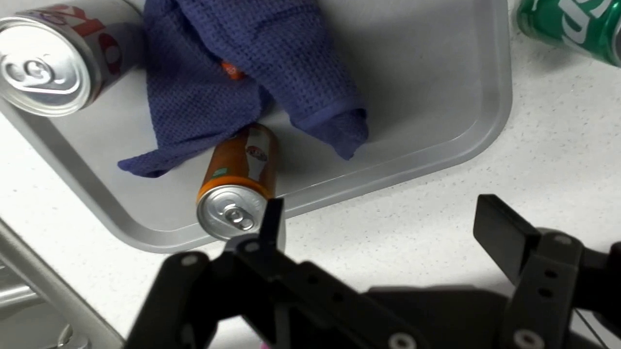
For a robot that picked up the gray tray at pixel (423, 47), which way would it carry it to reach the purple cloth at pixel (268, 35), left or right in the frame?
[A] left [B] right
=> A
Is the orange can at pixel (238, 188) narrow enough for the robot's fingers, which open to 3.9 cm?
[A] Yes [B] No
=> B
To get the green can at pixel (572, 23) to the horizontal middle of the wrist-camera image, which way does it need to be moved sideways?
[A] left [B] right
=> A
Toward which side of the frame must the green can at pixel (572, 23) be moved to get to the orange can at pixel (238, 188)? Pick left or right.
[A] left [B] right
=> A
